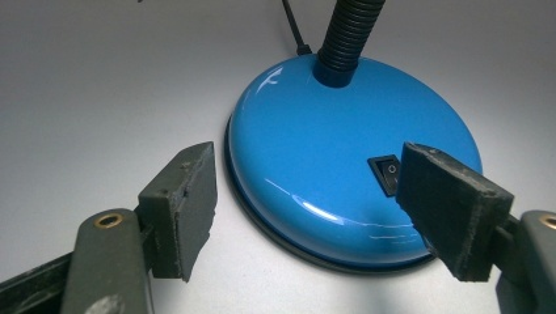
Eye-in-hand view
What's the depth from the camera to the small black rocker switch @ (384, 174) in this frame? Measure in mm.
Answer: The small black rocker switch @ (384, 174) sits about 132 millimetres away.
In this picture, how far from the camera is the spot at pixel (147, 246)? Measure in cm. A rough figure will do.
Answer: Depth: 6 centimetres.
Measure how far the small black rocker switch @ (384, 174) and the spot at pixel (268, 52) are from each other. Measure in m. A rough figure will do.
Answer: Around 0.14 metres.
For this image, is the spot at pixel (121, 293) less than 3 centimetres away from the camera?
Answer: no
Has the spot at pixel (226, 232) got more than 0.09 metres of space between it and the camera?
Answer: yes
